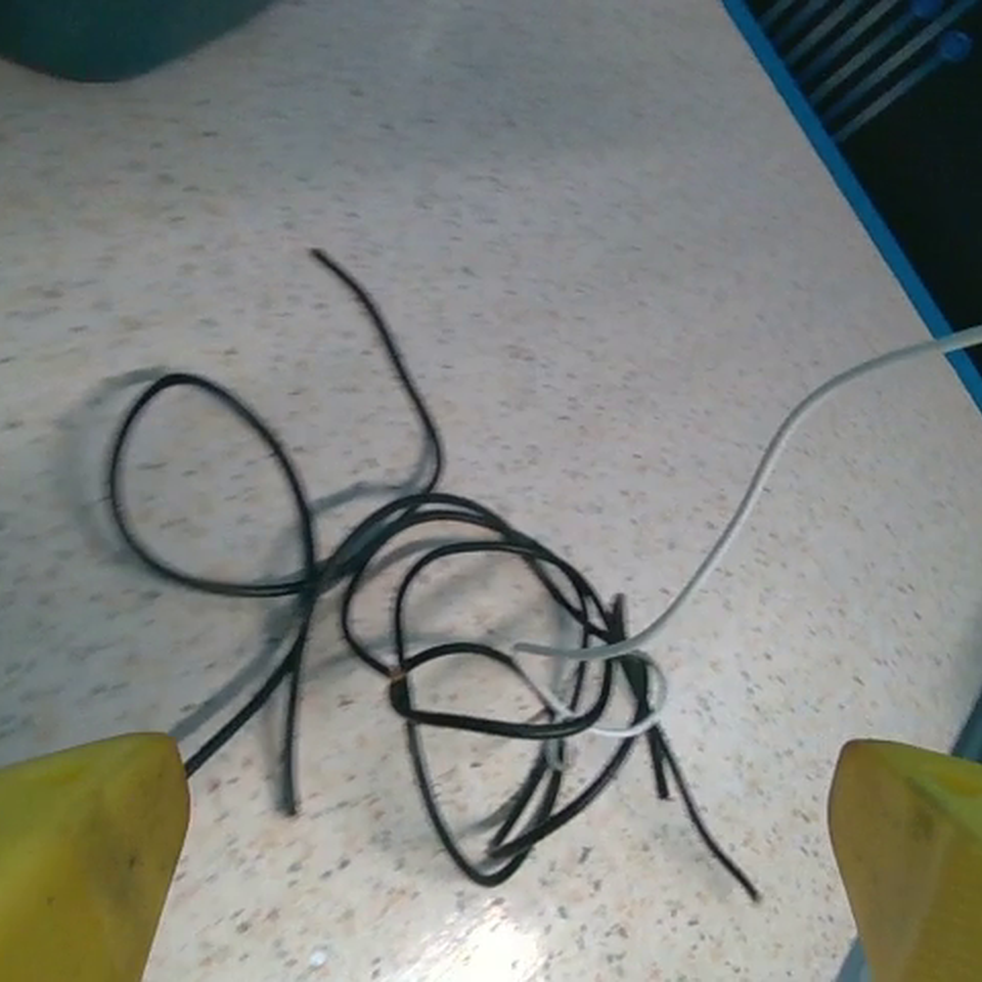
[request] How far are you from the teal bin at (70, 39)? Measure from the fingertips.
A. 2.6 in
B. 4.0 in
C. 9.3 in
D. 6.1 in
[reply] C. 9.3 in
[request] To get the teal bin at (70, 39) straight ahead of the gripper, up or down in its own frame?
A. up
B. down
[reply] A. up
